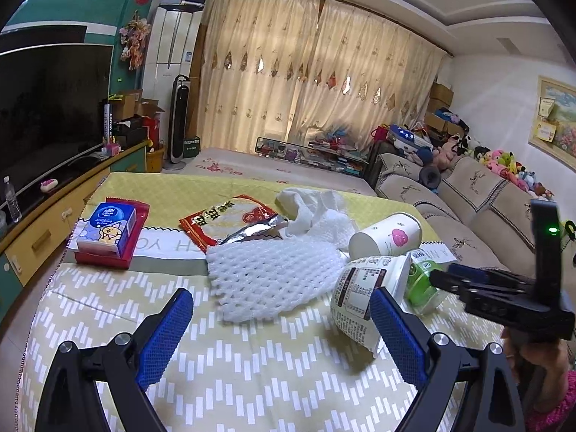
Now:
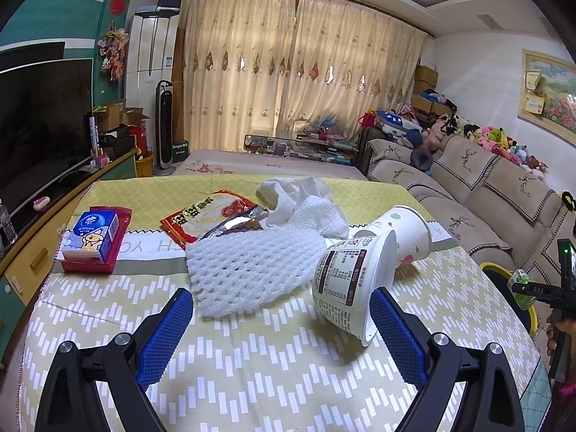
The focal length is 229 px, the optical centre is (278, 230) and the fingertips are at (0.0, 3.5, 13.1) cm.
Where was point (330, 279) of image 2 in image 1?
[351, 294]
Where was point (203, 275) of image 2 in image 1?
[225, 280]
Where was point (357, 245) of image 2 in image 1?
[377, 265]
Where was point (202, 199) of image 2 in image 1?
[223, 203]
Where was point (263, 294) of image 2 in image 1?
[283, 303]
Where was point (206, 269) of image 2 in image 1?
[228, 274]
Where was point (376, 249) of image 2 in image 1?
[395, 270]
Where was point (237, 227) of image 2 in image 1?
[257, 234]
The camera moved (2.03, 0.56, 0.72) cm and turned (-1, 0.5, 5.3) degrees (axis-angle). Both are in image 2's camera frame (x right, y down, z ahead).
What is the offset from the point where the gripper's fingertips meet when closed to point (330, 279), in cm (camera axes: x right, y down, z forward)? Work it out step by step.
Same point in image 1: (351, 294)
Lens distortion: too large to triangulate
Depth by eye ~ 15.5 cm
Right of the camera ~ 3.7 cm
Down from the camera ~ 3.4 cm
From the fingertips = (right, down, depth) - fingertips = (3.7, 3.4, 15.5) - (0.0, 3.5, 13.1) = (3.7, -0.1, 2.4) cm
Would the fingertips close on that exact spot? no
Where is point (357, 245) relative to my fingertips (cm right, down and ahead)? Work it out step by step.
Same point in image 1: (377, 265)
Lens distortion: too large to triangulate
Depth by eye ~ 15.6 cm
Right of the camera ~ 5.6 cm
Down from the camera ~ 1.1 cm
From the fingertips = (right, down, depth) - fingertips = (5.6, 1.1, 15.6) - (0.0, 3.5, 13.1) = (5.6, -2.4, 2.5) cm
Would the fingertips close on that exact spot? no
